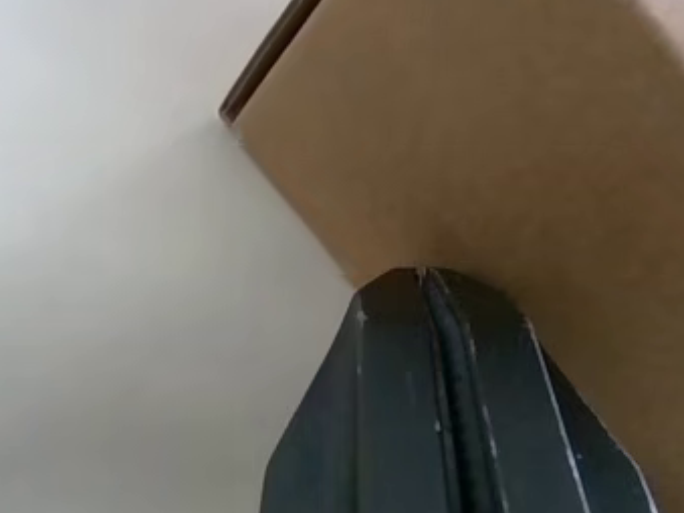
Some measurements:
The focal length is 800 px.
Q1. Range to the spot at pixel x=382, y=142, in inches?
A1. approx. 3.7 in

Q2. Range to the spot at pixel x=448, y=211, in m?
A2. approx. 0.091 m

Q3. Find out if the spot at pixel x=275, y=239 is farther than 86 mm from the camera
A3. yes

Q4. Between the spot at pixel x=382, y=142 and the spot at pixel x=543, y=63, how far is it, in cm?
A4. approx. 2.3 cm

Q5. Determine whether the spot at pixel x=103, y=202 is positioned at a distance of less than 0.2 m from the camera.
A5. yes

